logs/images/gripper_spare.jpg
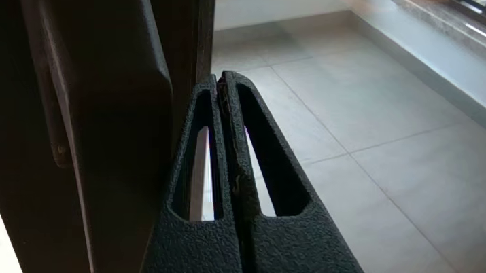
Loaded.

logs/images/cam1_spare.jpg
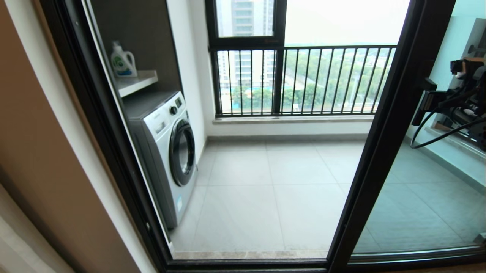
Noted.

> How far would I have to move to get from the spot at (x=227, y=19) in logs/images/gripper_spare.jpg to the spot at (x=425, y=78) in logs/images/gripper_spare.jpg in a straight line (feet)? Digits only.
3.2
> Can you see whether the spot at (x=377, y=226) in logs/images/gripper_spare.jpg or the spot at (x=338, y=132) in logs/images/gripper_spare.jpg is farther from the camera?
spot at (x=338, y=132) in logs/images/gripper_spare.jpg
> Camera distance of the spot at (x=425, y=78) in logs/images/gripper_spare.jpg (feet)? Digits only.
7.0
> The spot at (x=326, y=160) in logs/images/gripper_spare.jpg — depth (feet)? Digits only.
5.5
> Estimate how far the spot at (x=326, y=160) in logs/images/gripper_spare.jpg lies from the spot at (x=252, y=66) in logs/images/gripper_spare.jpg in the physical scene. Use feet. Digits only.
1.9
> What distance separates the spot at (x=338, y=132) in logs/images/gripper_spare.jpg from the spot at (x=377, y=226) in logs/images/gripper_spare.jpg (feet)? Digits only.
1.4
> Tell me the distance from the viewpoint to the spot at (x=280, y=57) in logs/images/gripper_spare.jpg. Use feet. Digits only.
6.8
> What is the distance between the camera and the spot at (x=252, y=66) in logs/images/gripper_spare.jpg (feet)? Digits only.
6.6
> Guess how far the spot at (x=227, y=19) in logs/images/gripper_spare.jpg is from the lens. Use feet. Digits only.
6.6
